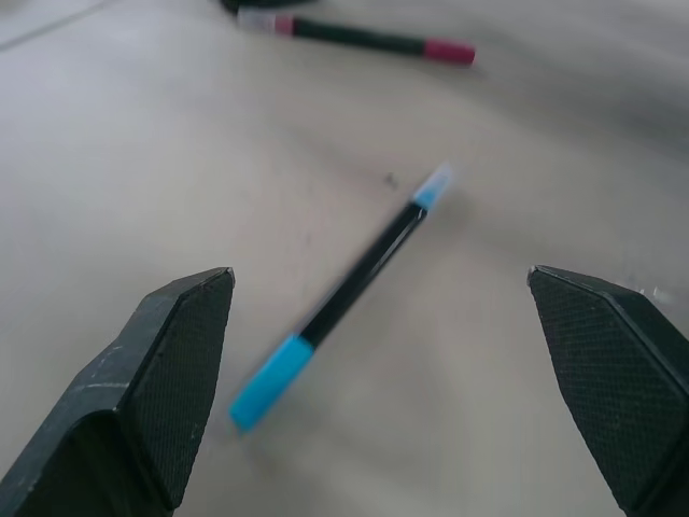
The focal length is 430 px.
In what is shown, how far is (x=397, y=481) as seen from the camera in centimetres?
12.1

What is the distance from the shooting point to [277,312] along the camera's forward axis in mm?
149

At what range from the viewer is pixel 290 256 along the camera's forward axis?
0.164 m

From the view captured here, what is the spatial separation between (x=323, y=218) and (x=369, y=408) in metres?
0.080

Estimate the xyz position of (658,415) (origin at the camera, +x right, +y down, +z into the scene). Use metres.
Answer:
(0.045, 0.022, 0.060)

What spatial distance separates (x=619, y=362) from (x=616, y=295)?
0.011 m

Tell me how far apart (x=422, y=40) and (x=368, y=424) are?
8.85 inches

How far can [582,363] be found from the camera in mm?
80

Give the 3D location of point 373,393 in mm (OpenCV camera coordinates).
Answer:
(9, 43, 136)

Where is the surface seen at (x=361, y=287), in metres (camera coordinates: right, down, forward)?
(0.006, 0.010, 0.159)

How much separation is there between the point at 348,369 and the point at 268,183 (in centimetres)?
8.9

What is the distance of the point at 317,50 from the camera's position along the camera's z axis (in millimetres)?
247

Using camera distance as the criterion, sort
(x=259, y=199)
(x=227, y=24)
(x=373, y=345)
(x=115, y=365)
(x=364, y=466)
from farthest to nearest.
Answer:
(x=227, y=24) > (x=259, y=199) > (x=373, y=345) > (x=364, y=466) > (x=115, y=365)

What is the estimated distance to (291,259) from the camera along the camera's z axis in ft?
0.536

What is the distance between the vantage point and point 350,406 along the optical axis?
0.133 meters

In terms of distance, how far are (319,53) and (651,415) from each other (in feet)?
0.790

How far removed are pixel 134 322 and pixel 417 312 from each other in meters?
0.107

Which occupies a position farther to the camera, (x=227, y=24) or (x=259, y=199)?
(x=227, y=24)

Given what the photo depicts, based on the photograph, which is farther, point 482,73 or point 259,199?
point 482,73

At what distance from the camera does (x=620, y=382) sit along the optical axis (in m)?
0.069

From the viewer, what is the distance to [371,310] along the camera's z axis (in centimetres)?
15.5

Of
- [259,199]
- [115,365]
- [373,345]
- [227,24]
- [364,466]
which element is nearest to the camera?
[115,365]

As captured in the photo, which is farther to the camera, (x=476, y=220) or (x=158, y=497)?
(x=476, y=220)
